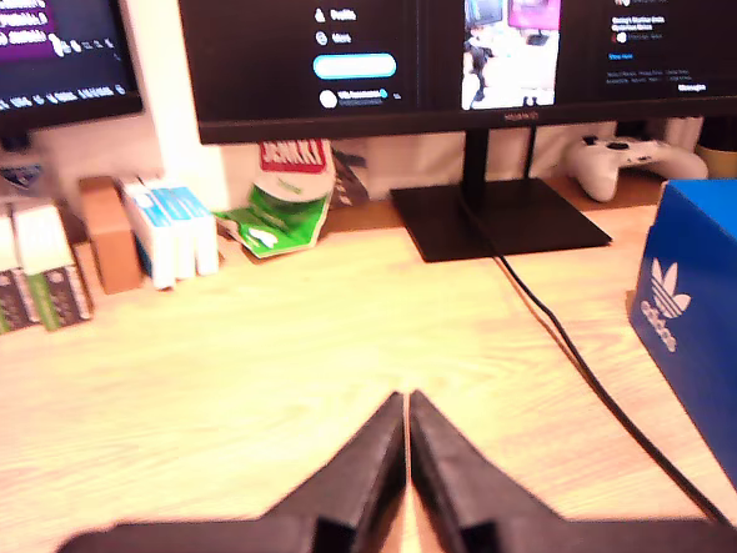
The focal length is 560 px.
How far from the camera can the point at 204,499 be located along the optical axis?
11.25 inches

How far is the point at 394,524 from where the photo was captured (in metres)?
0.10

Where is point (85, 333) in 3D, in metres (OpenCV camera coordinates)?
(-0.207, 0.042, 0.426)

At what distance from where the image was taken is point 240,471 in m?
0.30

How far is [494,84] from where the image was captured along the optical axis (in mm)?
487

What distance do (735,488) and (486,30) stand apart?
14.83 inches

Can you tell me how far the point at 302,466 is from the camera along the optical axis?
302mm

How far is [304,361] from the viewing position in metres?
0.39

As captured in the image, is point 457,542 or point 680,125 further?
point 680,125

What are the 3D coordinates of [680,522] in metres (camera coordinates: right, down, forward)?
(0.031, 0.025, 0.055)

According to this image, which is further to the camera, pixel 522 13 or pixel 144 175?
pixel 144 175

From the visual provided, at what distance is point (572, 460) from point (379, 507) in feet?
0.80

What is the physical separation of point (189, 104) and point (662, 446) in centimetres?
49.7

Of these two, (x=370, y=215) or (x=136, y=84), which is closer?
(x=136, y=84)

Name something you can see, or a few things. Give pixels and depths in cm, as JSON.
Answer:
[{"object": "bare wooden table", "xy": [255, 366], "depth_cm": 38.2}]

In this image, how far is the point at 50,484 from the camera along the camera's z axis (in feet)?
0.98

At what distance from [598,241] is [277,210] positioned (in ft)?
1.05

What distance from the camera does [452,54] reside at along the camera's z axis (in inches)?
18.64
